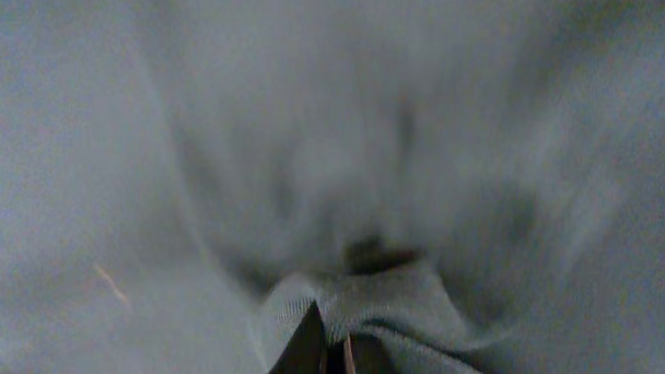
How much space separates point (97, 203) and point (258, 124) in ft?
0.344

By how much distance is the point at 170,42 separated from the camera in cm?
17.2

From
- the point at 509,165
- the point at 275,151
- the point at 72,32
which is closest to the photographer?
the point at 509,165

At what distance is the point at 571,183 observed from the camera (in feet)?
0.449

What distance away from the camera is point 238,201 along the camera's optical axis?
6.74 inches

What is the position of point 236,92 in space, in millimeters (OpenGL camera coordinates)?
(-45, 44, -167)

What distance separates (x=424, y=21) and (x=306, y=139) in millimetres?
69

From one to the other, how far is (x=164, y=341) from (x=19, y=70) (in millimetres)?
171

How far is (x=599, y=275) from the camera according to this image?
137 mm

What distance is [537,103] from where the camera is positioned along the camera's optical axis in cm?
13.6

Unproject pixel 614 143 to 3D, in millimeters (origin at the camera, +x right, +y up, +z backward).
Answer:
(106, 16, -132)

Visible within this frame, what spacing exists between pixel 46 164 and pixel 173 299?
106 mm

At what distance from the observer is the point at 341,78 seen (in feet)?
0.505

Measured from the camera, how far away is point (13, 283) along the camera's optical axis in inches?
8.40

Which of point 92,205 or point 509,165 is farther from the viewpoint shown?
point 92,205

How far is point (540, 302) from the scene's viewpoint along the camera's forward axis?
0.469 feet

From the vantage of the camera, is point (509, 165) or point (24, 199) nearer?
point (509, 165)

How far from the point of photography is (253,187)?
16.9 centimetres

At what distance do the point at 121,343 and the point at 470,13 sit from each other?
0.789 ft

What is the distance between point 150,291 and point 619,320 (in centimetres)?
21.6

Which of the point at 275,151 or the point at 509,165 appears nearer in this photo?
the point at 509,165

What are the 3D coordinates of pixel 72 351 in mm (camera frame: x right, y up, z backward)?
(-153, -97, -207)

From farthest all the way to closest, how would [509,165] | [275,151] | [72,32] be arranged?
[72,32] → [275,151] → [509,165]
